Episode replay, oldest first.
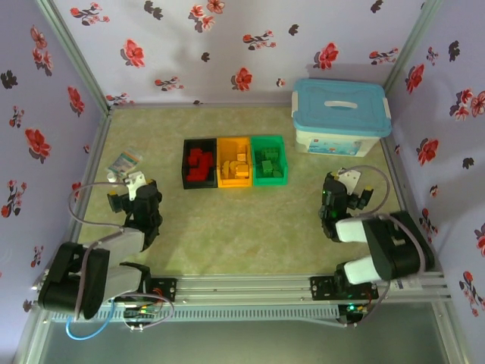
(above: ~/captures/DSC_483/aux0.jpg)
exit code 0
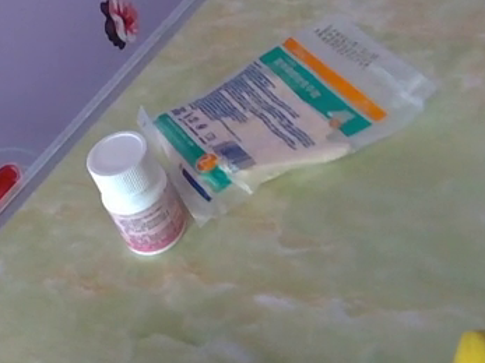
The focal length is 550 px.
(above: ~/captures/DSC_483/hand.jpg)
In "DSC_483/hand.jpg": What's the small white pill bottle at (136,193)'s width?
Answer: 2.7 cm
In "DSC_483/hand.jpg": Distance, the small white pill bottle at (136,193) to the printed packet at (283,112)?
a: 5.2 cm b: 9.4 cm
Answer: b
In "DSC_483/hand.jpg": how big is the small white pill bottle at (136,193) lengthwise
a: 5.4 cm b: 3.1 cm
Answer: a
